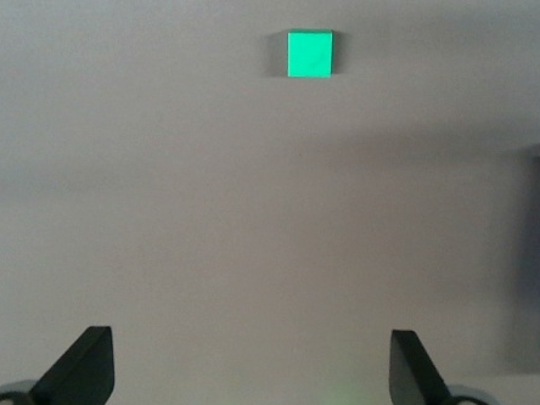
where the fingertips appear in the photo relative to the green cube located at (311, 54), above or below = below
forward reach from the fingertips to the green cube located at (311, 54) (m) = 0.227
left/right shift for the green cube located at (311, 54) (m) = right by 0.034
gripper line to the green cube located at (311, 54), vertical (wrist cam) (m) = up by 0.144
